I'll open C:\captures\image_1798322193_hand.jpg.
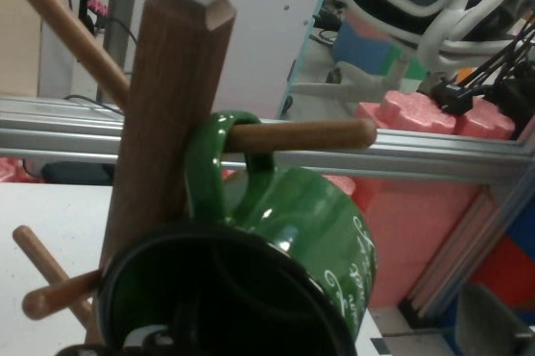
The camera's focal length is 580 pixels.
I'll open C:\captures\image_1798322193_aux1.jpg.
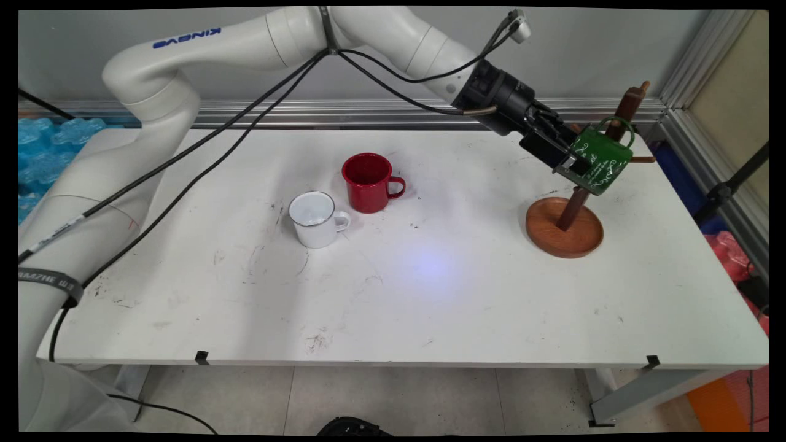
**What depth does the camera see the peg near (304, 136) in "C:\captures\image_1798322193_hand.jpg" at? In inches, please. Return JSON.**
{"result_in": 7.0}

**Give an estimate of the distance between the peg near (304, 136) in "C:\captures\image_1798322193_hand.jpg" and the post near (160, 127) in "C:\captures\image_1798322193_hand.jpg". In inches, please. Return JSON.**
{"result_in": 1.9}

